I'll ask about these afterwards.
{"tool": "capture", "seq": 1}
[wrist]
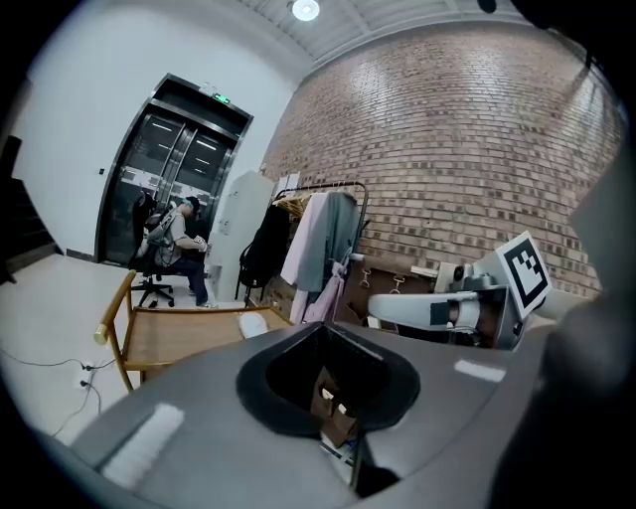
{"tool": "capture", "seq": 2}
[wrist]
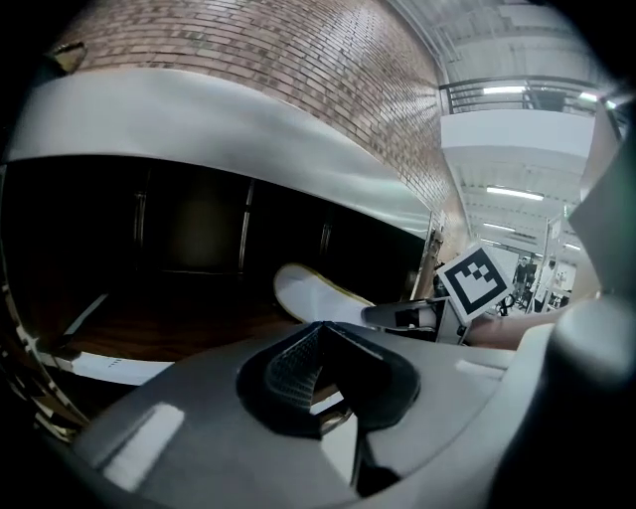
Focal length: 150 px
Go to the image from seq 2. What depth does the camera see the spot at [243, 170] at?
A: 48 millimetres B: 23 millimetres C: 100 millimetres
C
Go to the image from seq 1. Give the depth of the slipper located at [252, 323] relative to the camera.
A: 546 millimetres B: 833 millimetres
A
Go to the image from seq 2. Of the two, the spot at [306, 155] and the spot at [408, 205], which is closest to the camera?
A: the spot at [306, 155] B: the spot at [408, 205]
A
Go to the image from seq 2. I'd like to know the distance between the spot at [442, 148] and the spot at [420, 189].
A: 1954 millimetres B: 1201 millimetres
B
